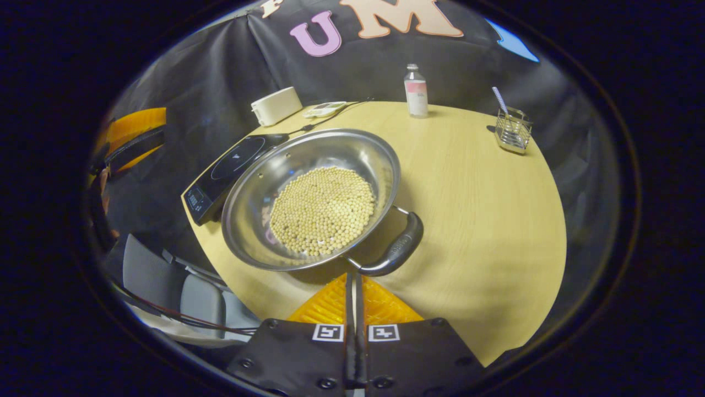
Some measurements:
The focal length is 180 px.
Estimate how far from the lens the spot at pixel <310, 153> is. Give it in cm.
About 31.9 cm.
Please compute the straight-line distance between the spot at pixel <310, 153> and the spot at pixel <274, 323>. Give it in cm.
roughly 31.5 cm
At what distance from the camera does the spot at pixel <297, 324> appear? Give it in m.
0.067 m, roughly.
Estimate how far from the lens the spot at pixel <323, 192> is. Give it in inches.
That's 11.3 in.
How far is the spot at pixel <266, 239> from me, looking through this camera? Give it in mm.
It's about 244 mm away.
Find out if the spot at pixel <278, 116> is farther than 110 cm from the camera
no
